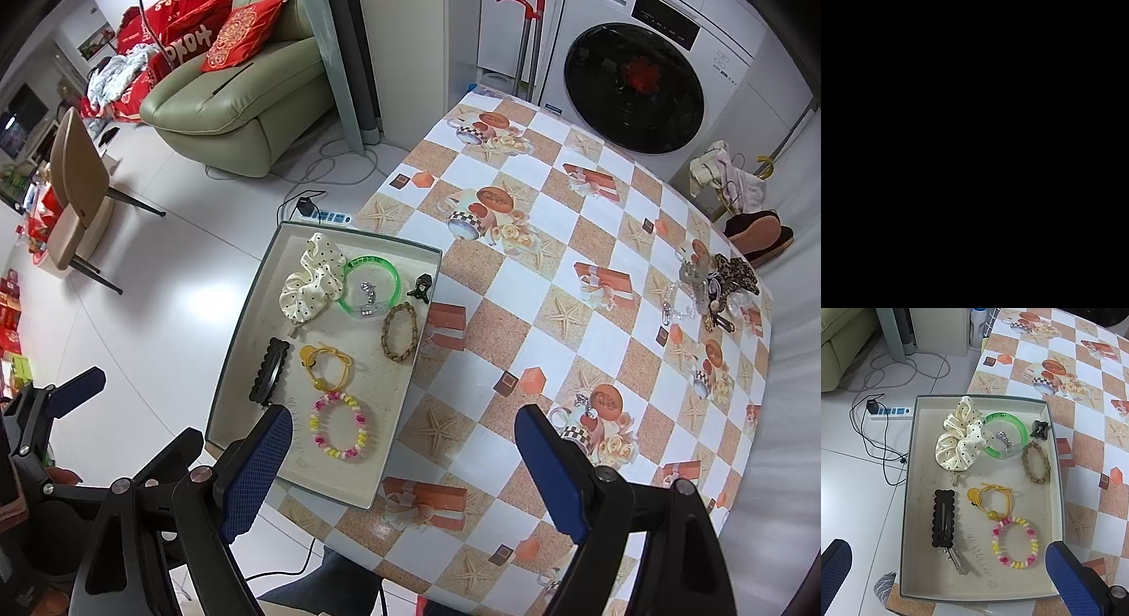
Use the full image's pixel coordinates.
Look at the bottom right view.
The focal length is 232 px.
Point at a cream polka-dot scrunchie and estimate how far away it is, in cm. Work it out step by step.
Location: (962, 442)
Edge pixels: (941, 466), (981, 413)
Span in the image = √((981 - 941)² + (466 - 413)²) = 66 px
Physical span ≈ 9.4 cm
Distance = focal length × physical span / span in the image = 232 × 9.4 / 66 = 33.0 cm
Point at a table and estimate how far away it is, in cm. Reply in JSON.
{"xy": [1088, 414], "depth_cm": 36.2}
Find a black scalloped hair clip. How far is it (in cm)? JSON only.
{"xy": [943, 518], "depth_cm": 30.3}
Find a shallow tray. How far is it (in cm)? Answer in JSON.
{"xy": [912, 488], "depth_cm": 32.0}
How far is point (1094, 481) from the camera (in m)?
0.324
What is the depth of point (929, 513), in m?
0.316
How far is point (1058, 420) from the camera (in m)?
0.360
